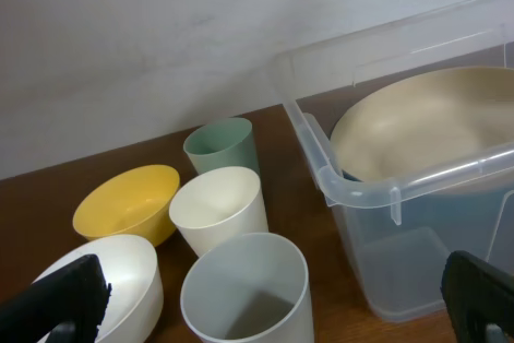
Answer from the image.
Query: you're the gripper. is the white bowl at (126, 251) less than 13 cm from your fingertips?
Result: no
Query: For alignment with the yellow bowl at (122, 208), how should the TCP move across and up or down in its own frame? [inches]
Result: 7.5 in to the left, then 7.2 in down
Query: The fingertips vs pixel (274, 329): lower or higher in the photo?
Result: higher
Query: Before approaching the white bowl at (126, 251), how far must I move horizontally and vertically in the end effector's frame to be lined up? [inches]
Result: 5.5 in to the left, then 6.2 in down
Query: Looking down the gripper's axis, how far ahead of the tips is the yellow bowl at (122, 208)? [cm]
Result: ~28.2 cm
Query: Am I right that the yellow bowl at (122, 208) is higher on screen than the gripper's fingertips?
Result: yes
